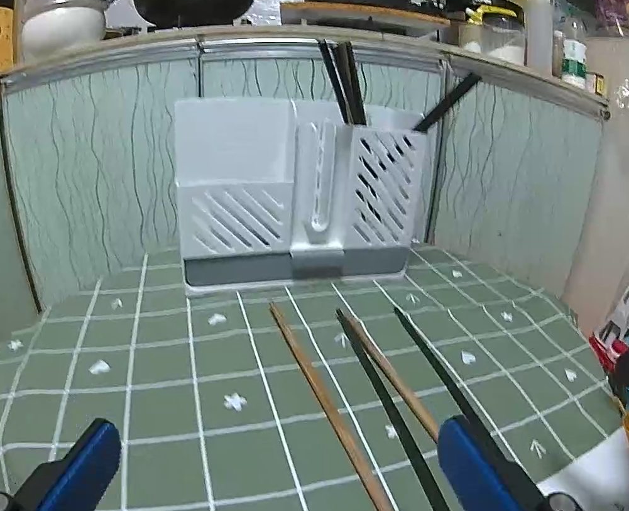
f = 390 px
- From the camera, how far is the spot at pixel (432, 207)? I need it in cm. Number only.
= 75.8
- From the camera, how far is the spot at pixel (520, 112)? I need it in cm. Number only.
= 68.3
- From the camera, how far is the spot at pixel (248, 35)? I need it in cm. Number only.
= 62.0
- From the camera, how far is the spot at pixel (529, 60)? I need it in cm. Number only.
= 72.8
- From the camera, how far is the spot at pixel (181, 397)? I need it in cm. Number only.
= 23.8
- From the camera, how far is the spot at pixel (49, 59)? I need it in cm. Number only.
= 57.0
